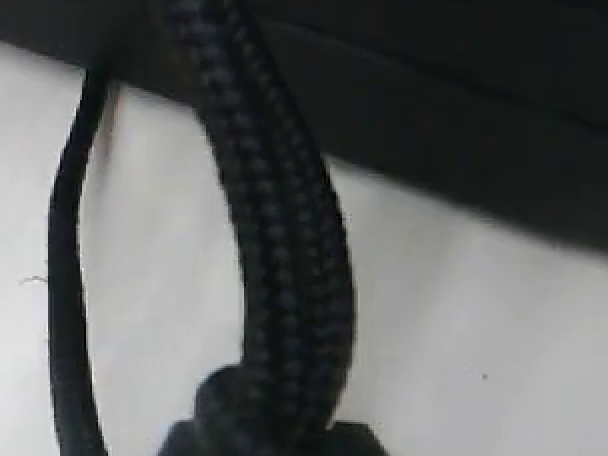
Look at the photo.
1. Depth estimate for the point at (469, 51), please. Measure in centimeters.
22cm.
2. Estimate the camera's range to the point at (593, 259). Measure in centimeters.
30cm.
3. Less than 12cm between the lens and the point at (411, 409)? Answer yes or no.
No.
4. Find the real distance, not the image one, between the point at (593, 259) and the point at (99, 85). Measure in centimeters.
16cm.
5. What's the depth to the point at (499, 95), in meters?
0.24m.
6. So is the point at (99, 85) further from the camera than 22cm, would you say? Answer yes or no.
Yes.
